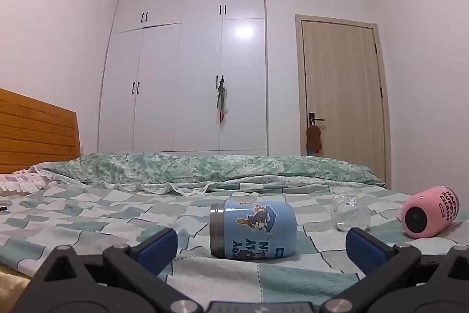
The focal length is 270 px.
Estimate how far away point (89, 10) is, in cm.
185.1
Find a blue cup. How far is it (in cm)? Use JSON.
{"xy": [253, 232], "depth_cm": 33.0}
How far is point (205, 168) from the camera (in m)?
1.217
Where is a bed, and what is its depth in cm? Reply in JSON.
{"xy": [86, 212], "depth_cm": 60.4}
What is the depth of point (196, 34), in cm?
235.4
